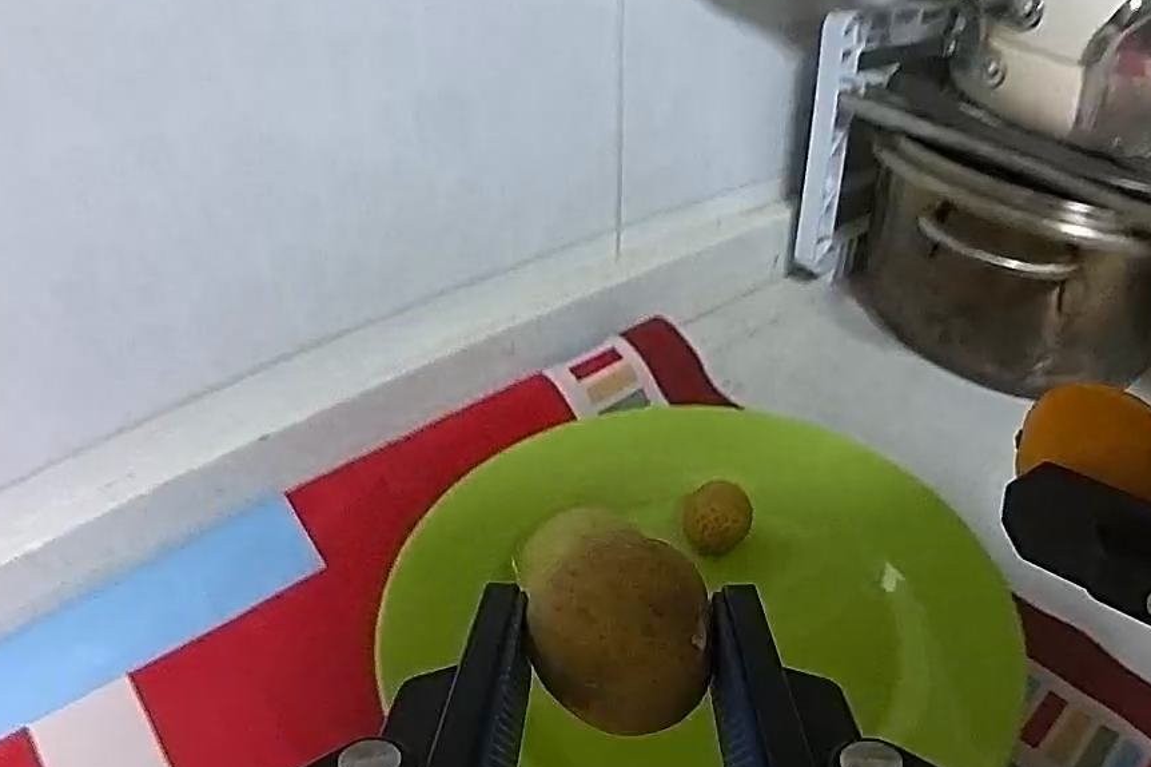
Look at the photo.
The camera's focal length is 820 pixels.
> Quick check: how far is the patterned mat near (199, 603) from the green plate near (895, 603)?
Approximately 25.8cm
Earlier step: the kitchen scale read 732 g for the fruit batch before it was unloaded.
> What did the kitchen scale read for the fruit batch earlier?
732 g
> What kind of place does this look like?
A kitchen counter by a wall
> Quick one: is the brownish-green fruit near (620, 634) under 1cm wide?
No
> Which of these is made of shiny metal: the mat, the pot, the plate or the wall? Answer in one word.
Pot
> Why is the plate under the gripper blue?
The plate is actually green, not blue.
